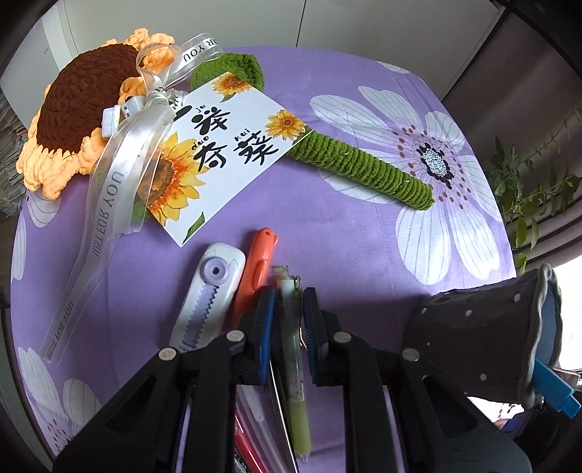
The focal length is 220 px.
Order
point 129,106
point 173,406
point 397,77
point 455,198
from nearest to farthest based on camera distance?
point 173,406
point 129,106
point 455,198
point 397,77

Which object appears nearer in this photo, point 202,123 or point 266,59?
point 202,123

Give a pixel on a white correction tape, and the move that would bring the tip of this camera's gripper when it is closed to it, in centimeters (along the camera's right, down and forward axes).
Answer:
[207, 298], offset (-4.4, -0.3, -2.2)

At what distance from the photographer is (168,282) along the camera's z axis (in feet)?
0.39

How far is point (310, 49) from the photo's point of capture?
229 millimetres

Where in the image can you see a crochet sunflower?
(84, 112)

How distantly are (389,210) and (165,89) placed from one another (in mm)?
197

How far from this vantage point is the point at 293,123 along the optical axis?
13.2 centimetres

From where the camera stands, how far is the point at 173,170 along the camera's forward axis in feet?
0.37

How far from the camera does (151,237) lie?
125mm

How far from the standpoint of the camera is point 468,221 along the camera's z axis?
173 mm

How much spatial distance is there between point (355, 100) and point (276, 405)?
270 millimetres

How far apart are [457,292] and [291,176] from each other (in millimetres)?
139

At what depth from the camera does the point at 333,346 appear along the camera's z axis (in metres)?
0.08

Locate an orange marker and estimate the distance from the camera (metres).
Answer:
[256, 262], 0.121 metres

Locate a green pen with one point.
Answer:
(297, 418)

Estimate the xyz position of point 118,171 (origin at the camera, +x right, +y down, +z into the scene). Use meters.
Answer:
(-0.087, -0.033, 0.083)

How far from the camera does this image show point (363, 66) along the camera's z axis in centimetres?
23.4

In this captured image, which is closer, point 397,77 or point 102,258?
point 102,258

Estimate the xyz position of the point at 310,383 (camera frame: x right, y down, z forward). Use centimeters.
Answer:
(1.1, 8.6, 11.2)

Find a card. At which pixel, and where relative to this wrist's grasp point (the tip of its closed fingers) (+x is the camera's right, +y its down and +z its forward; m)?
(226, 149), offset (-0.039, -0.087, -0.009)

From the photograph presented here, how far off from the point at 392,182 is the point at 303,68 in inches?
7.09
